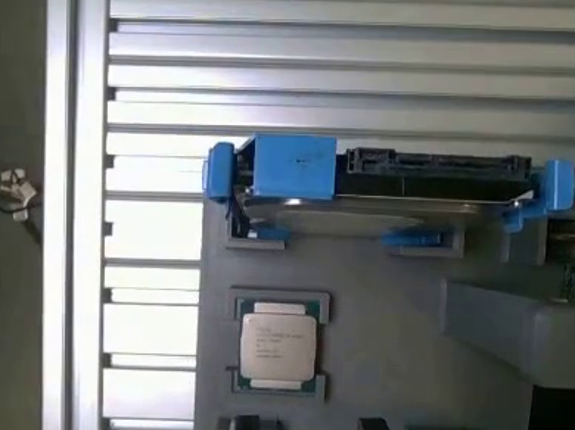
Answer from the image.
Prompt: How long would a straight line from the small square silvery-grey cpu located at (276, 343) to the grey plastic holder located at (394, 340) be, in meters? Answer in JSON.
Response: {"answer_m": 0.070}

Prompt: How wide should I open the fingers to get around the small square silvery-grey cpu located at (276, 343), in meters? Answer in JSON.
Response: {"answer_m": 0.042}

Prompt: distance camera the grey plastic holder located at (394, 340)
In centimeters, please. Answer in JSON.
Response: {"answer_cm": 34.0}

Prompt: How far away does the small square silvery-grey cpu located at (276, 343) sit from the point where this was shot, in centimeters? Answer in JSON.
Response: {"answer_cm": 32.7}

